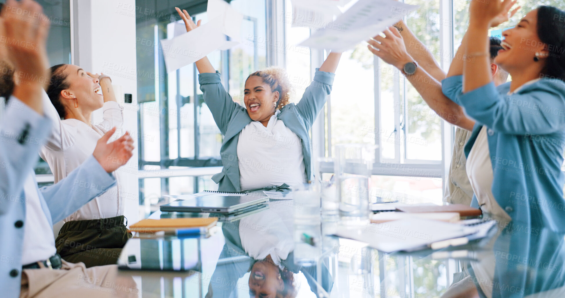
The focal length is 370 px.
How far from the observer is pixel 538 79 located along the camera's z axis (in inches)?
39.6

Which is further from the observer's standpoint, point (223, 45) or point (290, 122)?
point (290, 122)

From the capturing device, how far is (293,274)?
0.58 meters

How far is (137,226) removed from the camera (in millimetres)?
938

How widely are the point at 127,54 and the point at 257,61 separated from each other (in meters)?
1.73

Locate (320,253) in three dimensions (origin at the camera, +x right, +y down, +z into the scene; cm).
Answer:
(7, 20, 71)

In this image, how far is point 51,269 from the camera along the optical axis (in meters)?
0.74

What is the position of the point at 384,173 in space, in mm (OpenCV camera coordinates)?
(962, 236, 3506)

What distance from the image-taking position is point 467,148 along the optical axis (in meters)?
1.19

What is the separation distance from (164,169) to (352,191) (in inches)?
109

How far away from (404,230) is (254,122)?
1.67 meters

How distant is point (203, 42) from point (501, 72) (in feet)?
4.48

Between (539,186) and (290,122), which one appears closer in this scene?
(539,186)

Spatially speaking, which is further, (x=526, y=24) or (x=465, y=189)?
(x=465, y=189)

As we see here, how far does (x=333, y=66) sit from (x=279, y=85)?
0.44 metres

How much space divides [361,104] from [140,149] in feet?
7.18

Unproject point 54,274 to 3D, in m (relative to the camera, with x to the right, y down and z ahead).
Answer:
(-0.43, 0.24, 0.70)

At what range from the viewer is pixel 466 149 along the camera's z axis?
119 cm

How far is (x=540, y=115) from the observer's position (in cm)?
87

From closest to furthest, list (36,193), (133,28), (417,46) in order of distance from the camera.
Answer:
(36,193) → (417,46) → (133,28)

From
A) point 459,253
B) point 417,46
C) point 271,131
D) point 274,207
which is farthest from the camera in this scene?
point 271,131

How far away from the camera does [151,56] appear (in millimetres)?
3334

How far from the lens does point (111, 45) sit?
9.64 ft
